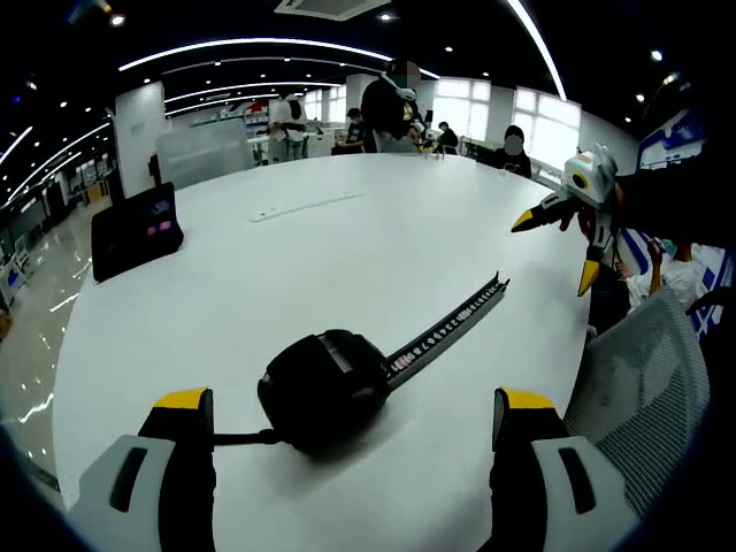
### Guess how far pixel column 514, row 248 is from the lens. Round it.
0.44m from the camera.

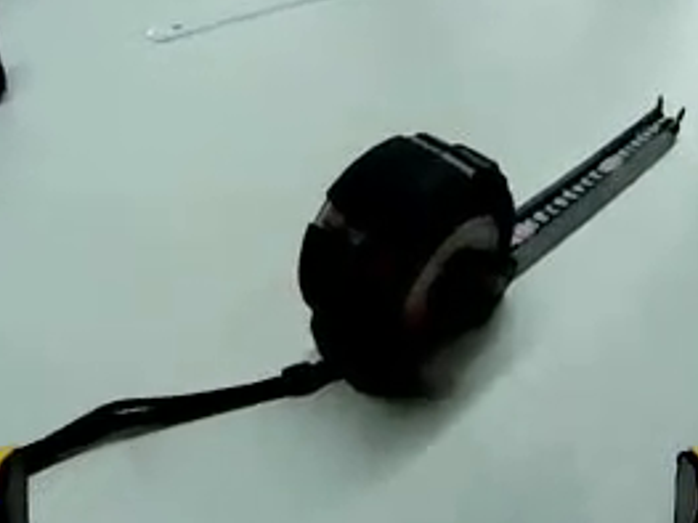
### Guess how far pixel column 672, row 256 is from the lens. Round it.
0.28m from the camera.

